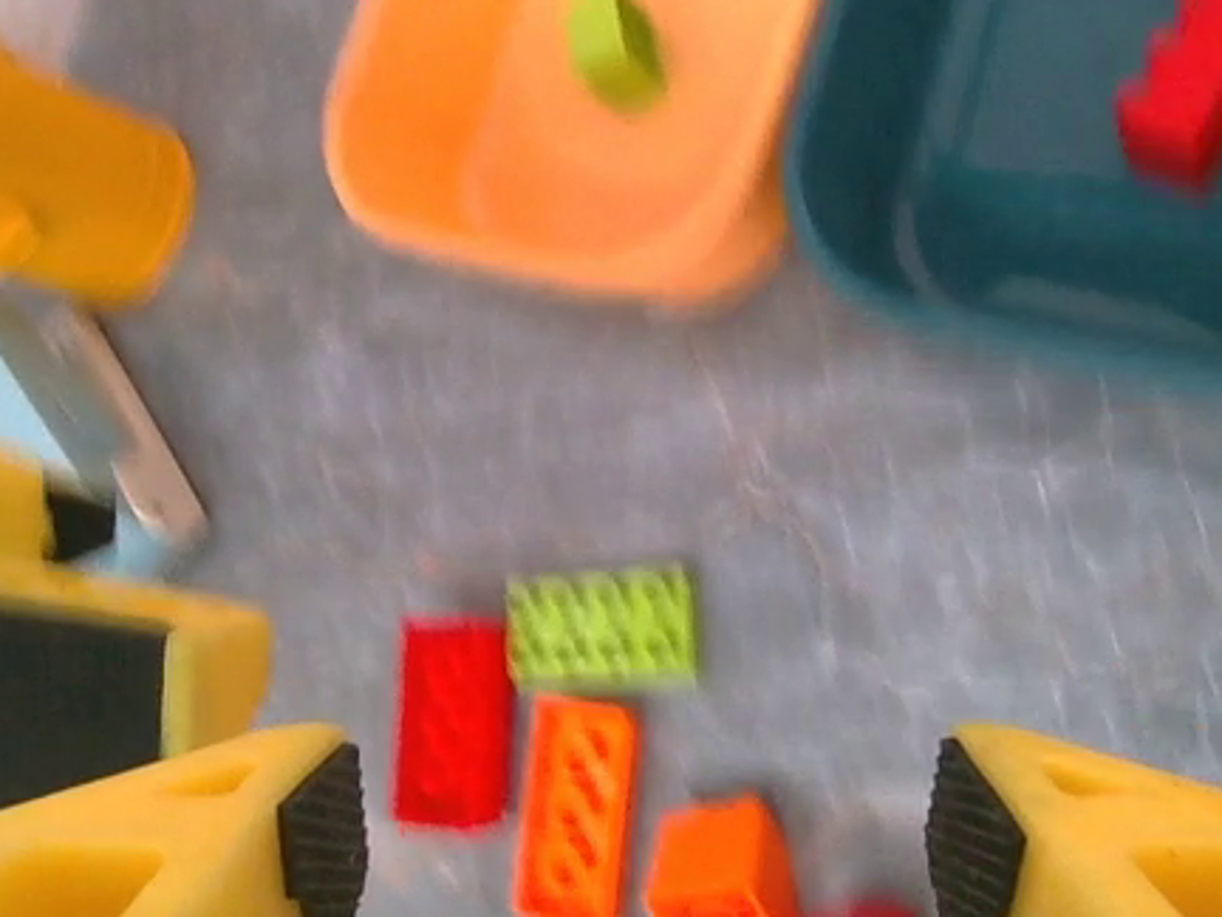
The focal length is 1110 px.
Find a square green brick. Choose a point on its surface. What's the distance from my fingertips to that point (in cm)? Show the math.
Where the fingertips would meet: at (646, 774), depth: about 9.3 cm
Square green brick: at (584, 629), depth: about 34.6 cm
Forward = object depth - fingertip depth = 34.6 - 9.3 = 25.3 cm
Right of the fingertips: about -1.9 cm
Down from the fingertips: about 5.0 cm
Straight-line distance = sqrt(forward^2 + right^2 + down^2) = sqrt(25.3^2 + (-1.9)^2 + 5.0^2) = 25.9 cm
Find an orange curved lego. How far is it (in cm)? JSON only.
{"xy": [584, 742], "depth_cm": 33.6}
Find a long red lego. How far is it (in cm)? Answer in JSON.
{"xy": [1212, 63], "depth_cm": 27.3}
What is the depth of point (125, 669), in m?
0.149
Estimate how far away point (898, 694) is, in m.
0.306
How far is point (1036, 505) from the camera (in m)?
0.301
